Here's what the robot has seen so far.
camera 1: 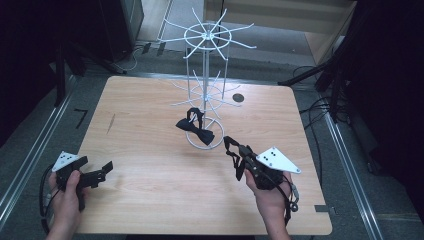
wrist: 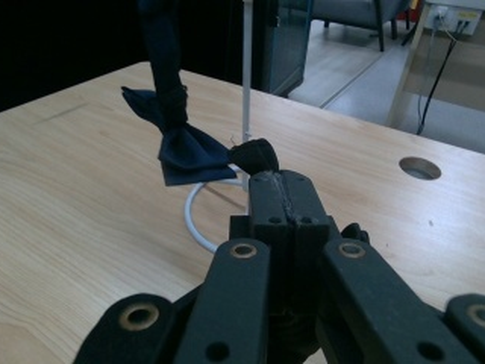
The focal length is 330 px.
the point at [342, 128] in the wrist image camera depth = 0.48 m
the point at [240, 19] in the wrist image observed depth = 1.36 m
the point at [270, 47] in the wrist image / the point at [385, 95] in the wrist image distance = 1.05 m
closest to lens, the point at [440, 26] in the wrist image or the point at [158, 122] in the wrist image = the point at [158, 122] in the wrist image
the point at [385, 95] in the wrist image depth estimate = 2.18 m
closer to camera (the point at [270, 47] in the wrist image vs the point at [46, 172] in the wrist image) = the point at [46, 172] in the wrist image
